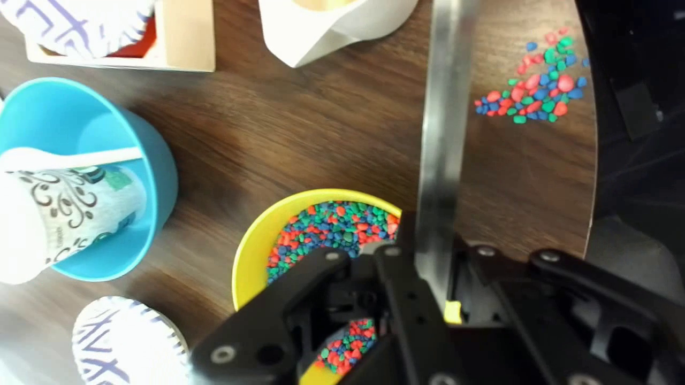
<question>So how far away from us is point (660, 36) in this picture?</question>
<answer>108.2 cm</answer>
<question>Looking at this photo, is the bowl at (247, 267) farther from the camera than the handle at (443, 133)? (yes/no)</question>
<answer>yes</answer>
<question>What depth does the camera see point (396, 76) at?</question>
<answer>30.2 cm</answer>
